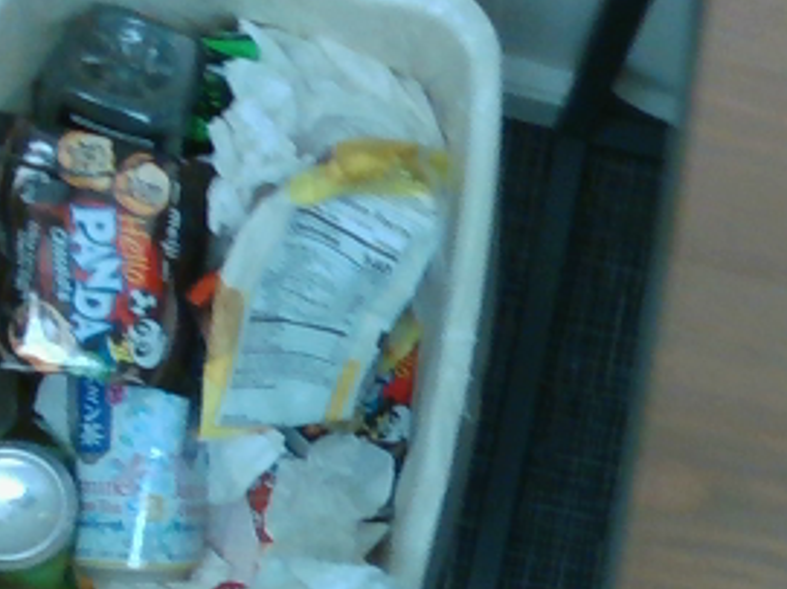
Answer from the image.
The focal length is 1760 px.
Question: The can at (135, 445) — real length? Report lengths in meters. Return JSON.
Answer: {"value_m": 0.084}

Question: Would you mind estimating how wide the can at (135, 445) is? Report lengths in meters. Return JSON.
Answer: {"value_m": 0.053}

